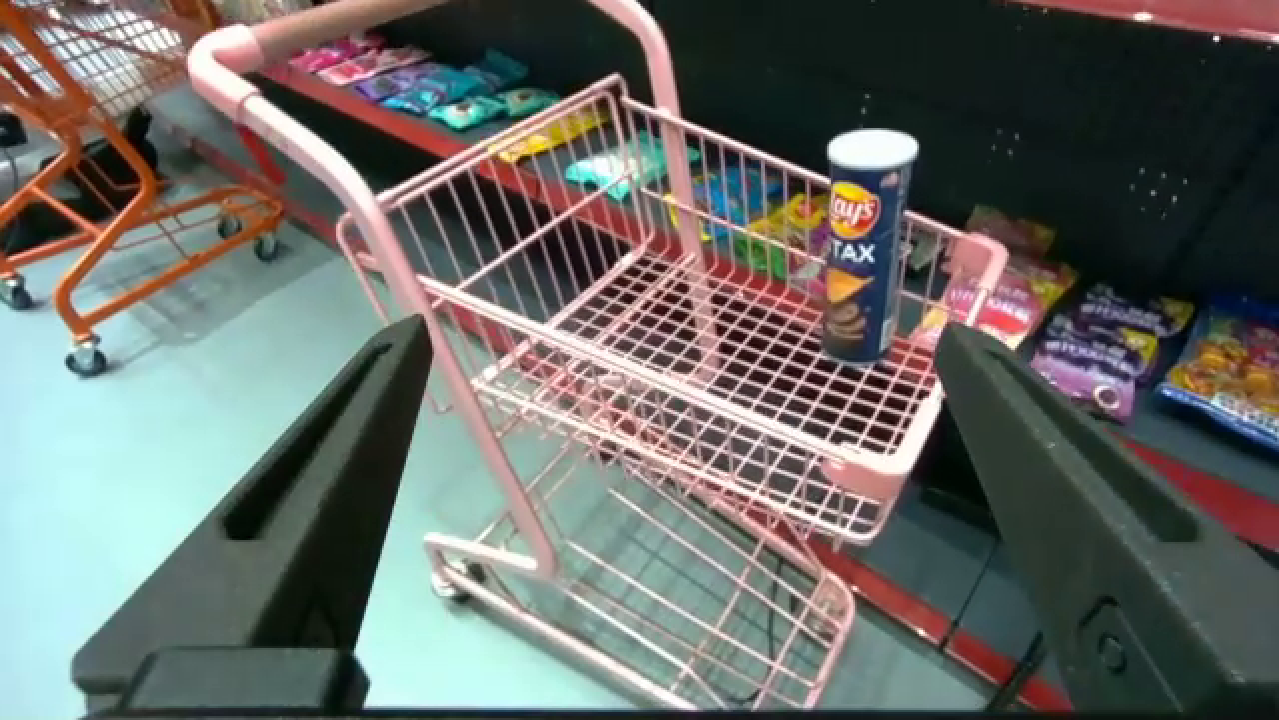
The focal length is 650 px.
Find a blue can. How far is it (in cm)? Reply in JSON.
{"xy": [864, 245], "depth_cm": 54.0}
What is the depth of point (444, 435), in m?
1.320
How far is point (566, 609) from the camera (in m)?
1.076
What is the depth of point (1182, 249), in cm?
81.4
